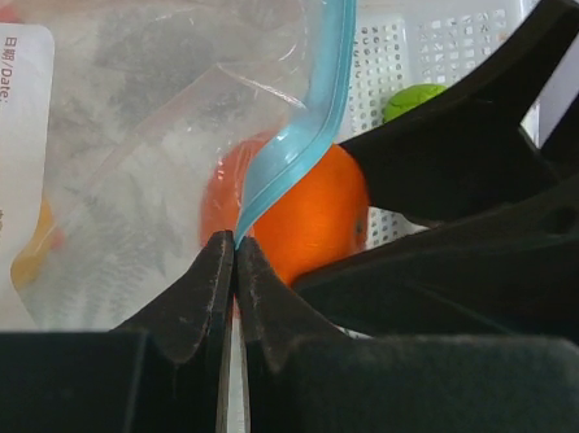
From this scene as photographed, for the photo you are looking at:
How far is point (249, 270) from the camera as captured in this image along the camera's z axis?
111 mm

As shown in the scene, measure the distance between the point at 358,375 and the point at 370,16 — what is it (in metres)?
0.47

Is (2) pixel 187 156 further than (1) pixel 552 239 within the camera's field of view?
Yes

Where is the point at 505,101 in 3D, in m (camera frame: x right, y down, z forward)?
(0.081, -0.043, 0.196)

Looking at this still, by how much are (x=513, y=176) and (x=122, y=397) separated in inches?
7.89

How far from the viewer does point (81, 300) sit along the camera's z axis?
0.31 m

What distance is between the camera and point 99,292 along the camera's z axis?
31.8cm

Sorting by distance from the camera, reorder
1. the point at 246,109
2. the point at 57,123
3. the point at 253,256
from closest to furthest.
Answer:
the point at 253,256 → the point at 57,123 → the point at 246,109

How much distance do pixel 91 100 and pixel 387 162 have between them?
7.45 inches

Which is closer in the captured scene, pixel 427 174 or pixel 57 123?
pixel 427 174

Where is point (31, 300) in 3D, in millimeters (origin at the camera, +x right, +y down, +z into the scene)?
(-152, 50, 289)

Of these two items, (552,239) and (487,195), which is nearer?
(552,239)

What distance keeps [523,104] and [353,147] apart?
0.07m

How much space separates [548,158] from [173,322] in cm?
16.1

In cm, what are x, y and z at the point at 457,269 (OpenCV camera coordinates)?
(4.7, 1.5, 15.1)

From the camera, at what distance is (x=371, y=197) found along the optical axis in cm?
22.4

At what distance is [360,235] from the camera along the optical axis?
0.19m

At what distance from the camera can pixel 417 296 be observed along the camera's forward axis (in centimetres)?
15.9

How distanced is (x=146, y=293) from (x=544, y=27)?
0.897 ft

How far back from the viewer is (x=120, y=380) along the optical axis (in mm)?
32

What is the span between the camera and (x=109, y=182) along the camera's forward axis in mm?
314

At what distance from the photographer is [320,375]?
0.03 meters

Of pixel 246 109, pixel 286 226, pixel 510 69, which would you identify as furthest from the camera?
pixel 246 109
